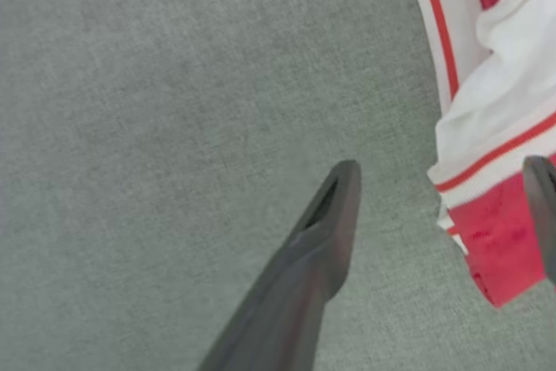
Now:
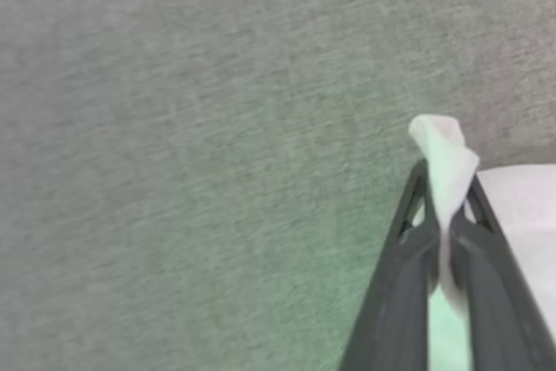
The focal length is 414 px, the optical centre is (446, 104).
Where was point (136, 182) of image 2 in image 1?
out of view
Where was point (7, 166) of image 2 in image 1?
out of view
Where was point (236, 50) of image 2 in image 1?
out of view
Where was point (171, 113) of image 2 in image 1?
out of view
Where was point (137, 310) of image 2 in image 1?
out of view
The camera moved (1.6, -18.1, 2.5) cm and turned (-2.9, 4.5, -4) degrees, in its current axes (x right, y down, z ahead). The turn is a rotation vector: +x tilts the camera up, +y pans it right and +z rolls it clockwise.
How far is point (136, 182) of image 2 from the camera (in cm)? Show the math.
Match in image 1: out of view, so can't triangulate
Depth by eye ≈ 13.3 cm
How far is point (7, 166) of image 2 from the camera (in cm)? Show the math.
Match in image 1: out of view, so can't triangulate
Depth by eye ≈ 13.6 cm
